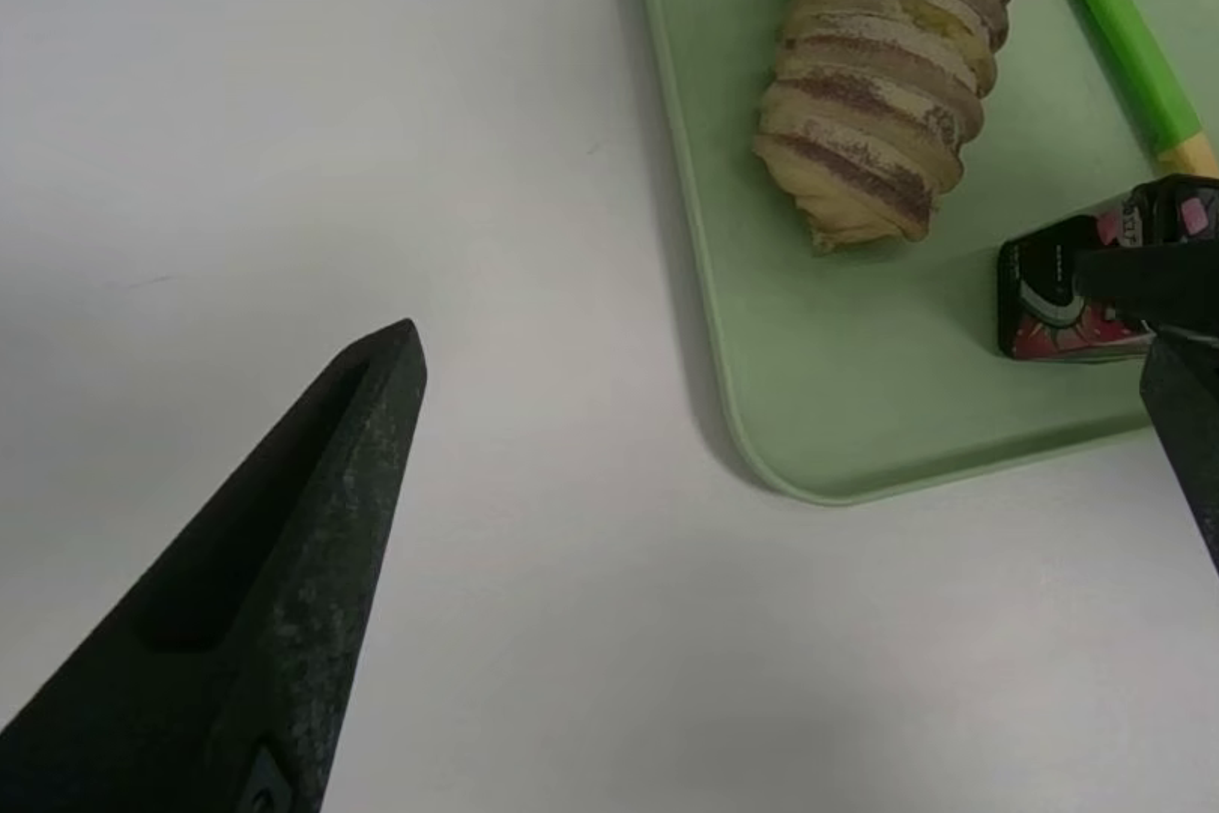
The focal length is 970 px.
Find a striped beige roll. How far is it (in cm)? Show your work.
Pixel: (895, 65)
Opposite edges: (786, 7), (995, 62)
Size in pixels = sqrt((995 - 786)^2 + (62 - 7)^2) = 216 px
Real size ≈ 6.4 cm
Depth = focal length * real size / size in pixels = 970 * 6.4 / 216 = 28.7 cm
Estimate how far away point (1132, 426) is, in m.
0.333
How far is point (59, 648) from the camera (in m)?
0.239
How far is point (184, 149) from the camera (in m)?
0.257
